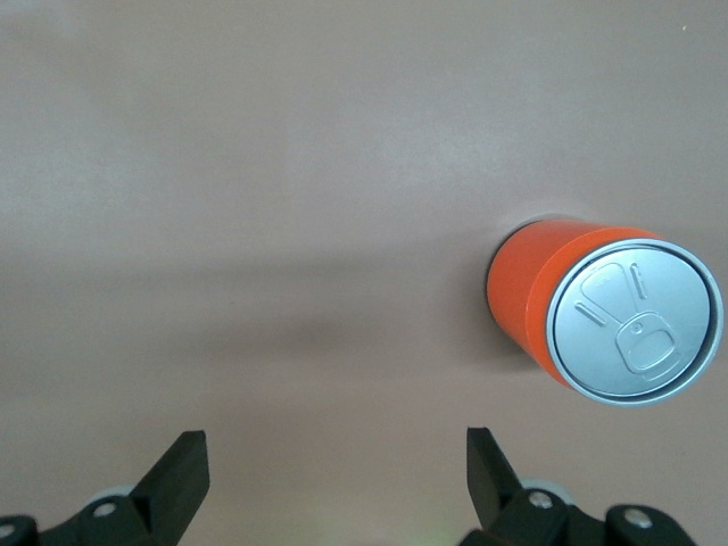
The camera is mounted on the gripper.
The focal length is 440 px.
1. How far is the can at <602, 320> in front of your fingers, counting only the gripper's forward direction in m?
I'd say 0.249 m.
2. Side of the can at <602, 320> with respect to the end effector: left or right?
Going by the photo, right.
